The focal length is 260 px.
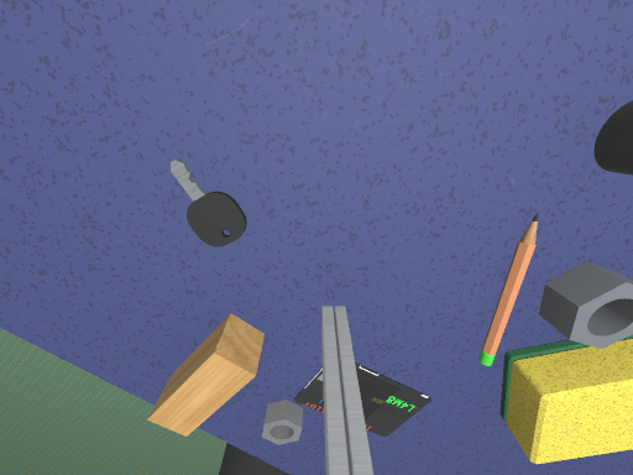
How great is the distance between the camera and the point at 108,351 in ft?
0.523

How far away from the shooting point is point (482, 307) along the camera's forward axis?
5.99 inches

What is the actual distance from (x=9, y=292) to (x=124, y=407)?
1382 mm

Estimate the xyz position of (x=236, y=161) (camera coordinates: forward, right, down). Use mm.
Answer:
(115, -36, -34)

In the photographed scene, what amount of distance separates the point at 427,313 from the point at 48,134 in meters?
0.205

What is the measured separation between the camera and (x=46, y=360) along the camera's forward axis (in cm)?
99.3

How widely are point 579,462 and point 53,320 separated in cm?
41.9

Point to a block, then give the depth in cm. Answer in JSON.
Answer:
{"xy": [209, 376], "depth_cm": 13.0}

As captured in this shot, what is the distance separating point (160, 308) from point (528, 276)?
0.210 m

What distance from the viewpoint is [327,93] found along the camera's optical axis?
0.343 feet

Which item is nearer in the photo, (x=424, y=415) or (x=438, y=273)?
(x=438, y=273)

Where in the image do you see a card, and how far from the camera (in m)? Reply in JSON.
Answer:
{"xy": [377, 398], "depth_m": 0.183}

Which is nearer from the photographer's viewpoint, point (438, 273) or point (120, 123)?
point (120, 123)

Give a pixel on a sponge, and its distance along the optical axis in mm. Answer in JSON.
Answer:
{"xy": [569, 398], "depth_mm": 139}

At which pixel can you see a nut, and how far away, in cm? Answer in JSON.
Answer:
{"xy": [582, 298], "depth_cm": 12.9}

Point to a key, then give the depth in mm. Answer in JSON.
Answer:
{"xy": [210, 210], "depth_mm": 121}

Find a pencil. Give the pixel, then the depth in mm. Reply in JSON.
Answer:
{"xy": [509, 292], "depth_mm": 140}

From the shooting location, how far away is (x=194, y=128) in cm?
10.9

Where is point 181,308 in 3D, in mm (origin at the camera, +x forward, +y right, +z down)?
(147, -78, 41)

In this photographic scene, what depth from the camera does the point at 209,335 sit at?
0.506 ft

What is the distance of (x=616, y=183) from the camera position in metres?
0.123

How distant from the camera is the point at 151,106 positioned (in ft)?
0.345

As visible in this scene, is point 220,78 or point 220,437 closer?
point 220,78
